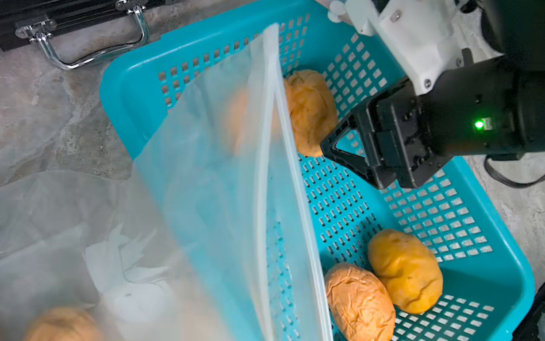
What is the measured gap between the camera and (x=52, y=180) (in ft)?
0.959

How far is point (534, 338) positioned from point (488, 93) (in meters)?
0.373

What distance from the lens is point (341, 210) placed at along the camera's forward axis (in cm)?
35.9

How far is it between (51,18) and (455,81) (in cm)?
36.4

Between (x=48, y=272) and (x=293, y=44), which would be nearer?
(x=48, y=272)

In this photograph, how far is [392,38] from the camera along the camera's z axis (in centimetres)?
21.6

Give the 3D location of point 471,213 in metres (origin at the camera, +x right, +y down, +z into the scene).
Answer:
(0.198, 0.041, 0.293)

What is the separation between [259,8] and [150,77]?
11.5 centimetres

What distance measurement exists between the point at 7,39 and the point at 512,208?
2.124 ft

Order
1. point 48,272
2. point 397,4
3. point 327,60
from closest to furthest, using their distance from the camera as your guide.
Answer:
point 397,4
point 48,272
point 327,60

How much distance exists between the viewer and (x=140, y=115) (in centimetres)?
25.5

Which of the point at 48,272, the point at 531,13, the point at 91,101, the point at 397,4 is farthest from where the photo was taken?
the point at 91,101

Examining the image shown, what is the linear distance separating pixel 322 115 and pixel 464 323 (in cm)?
24.2

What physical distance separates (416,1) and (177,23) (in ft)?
0.917

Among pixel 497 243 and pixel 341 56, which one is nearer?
pixel 497 243

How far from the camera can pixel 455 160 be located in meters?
0.293

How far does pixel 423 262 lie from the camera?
0.295m

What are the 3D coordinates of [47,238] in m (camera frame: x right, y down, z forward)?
(-0.212, 0.061, 0.276)

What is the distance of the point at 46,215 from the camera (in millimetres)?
282

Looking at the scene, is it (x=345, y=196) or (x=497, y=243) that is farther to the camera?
(x=345, y=196)

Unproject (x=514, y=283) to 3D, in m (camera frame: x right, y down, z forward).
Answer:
(0.231, 0.101, 0.273)

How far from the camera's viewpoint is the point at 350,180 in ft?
1.229

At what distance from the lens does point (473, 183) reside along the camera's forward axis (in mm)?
289
